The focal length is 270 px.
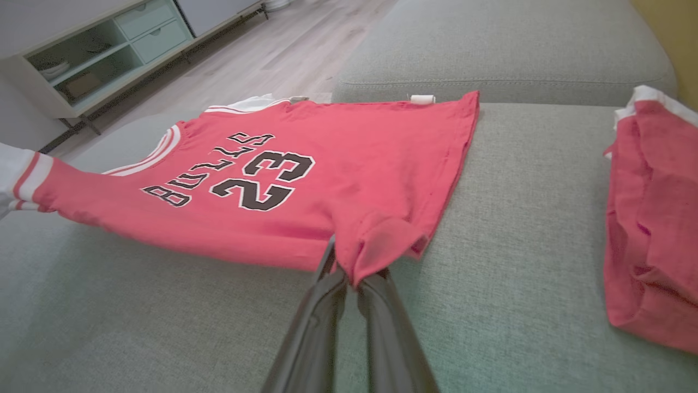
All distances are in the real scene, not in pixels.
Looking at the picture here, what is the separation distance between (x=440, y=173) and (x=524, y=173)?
6.7 centimetres

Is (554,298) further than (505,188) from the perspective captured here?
No

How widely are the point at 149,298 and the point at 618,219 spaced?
0.323m

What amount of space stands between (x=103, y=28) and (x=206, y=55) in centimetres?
71.4

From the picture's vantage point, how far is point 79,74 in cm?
152.2

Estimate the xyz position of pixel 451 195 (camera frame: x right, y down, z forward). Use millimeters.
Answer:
(80, -18, 213)

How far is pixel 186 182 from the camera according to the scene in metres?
0.282

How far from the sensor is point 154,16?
5.562ft

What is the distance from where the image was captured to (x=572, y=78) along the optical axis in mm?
368

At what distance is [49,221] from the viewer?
0.336 m

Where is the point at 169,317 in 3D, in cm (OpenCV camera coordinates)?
(-13.6, 7.5, 20.0)

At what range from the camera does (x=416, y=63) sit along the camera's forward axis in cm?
46.4

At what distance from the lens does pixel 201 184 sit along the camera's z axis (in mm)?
274

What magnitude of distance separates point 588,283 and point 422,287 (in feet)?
0.313

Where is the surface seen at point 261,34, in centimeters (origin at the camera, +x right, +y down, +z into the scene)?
(-74.6, -155.3, 223.9)

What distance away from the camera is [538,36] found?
0.413 meters

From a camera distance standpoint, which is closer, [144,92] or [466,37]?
[466,37]

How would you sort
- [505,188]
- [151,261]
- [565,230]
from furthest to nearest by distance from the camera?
[151,261] > [505,188] > [565,230]

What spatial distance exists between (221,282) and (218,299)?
0.045ft

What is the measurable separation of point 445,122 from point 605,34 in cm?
36.7

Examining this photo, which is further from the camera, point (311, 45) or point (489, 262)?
point (311, 45)

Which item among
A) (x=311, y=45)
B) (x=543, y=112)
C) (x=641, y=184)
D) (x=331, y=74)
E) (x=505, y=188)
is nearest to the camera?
(x=641, y=184)

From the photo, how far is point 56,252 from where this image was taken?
0.289 m
